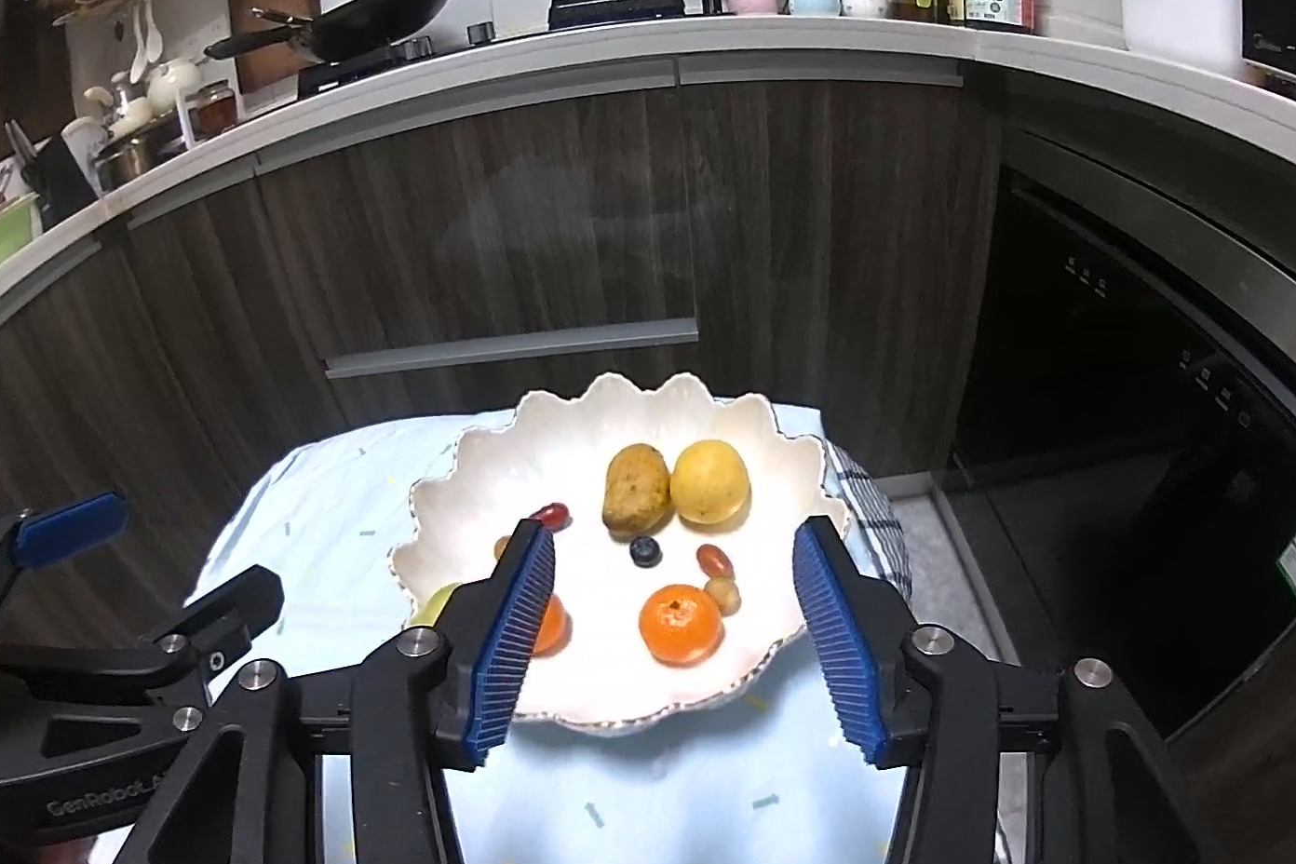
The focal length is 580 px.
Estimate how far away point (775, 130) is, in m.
0.622
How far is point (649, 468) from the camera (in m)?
0.401
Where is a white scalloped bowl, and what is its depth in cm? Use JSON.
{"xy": [478, 474], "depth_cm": 40.6}
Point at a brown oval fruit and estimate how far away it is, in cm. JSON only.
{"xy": [637, 489], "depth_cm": 38.9}
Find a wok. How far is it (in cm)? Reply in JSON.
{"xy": [367, 9], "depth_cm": 65.1}
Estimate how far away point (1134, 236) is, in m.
0.376
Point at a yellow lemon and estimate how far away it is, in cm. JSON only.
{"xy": [708, 485], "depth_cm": 37.0}
